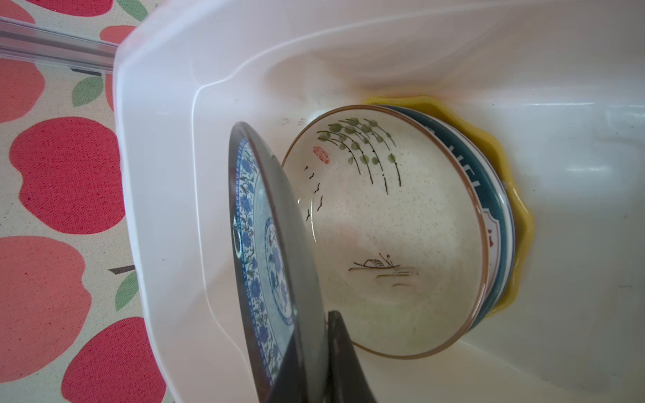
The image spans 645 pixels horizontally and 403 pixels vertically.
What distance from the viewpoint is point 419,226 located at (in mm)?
175

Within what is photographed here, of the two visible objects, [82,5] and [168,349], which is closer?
[168,349]

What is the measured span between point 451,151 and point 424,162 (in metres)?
0.023

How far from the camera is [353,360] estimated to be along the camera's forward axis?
7.0 centimetres

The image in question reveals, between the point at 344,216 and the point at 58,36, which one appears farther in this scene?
the point at 58,36

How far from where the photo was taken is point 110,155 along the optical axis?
42.9 centimetres

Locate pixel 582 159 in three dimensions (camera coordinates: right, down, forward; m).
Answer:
(0.158, -0.024, 0.147)

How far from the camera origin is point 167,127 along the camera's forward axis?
18.5cm

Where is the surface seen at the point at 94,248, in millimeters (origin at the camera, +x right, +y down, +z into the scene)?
(-393, 76, 408)

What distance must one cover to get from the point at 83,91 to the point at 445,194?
590 mm

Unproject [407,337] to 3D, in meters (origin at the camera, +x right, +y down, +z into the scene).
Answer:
(0.062, 0.092, 0.180)

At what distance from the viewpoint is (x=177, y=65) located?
14.5 centimetres

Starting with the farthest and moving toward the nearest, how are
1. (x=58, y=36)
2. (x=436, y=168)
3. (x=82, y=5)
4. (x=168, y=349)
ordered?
1. (x=58, y=36)
2. (x=82, y=5)
3. (x=168, y=349)
4. (x=436, y=168)

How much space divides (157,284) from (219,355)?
0.078 metres

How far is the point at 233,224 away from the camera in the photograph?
7.27 inches

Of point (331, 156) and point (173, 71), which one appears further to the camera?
point (331, 156)

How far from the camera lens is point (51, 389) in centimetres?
36.8

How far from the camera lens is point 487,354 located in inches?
8.12

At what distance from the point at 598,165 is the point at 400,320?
0.506 feet

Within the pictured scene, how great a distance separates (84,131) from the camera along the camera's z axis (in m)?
0.404

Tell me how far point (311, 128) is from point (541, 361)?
23.7 centimetres

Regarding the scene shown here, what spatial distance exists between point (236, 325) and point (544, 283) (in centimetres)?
24.8

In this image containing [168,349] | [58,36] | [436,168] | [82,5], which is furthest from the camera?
[58,36]
